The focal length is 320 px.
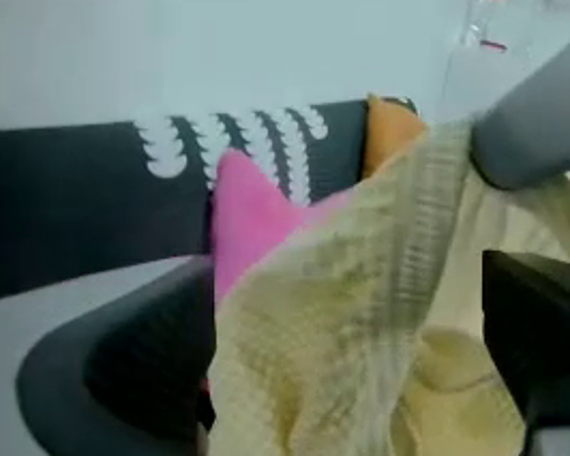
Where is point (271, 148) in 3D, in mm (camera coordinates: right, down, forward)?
(-22, -111, 459)

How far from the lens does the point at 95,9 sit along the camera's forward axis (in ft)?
0.866

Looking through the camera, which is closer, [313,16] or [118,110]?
[118,110]

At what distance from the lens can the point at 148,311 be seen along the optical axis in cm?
9.2

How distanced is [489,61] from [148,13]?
1.164 m

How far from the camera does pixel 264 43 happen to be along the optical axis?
1.397ft

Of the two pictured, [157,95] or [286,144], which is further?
[286,144]

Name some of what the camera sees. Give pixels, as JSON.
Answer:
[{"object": "shorts", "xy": [354, 283]}]

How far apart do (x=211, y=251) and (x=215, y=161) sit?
0.108 metres

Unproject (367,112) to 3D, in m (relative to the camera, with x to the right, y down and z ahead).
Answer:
(0.172, -0.238, 0.634)

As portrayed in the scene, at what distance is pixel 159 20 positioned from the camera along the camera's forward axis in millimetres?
313

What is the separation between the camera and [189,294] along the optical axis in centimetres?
11.1

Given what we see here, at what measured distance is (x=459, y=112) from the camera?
1.059m

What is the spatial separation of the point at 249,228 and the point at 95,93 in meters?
0.222

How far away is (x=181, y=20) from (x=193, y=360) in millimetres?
365

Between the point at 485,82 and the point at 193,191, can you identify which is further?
the point at 485,82

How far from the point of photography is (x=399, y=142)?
582 millimetres

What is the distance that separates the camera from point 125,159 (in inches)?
13.18
